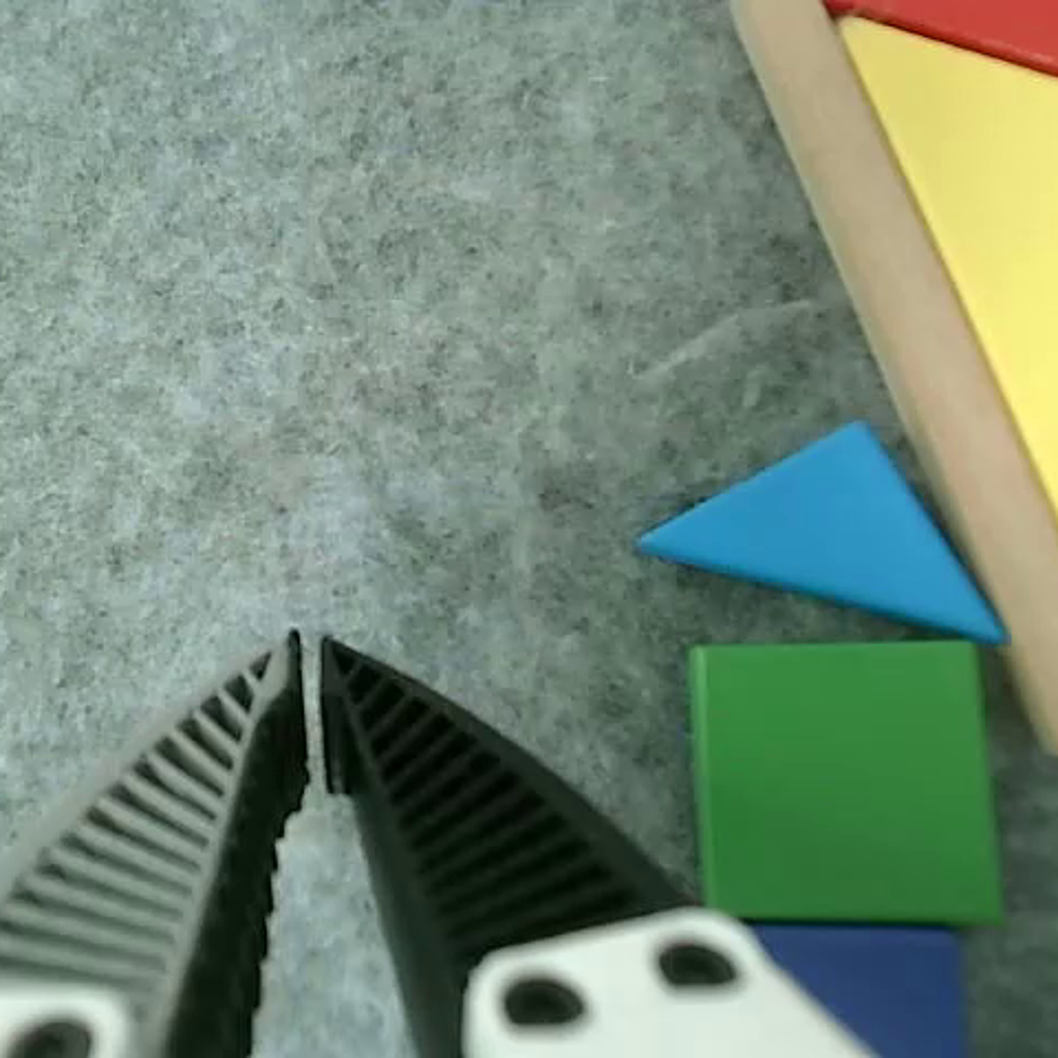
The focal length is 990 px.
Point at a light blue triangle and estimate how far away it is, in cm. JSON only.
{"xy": [829, 541], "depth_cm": 13.3}
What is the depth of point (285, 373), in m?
0.162
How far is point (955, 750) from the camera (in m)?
0.124
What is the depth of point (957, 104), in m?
0.142
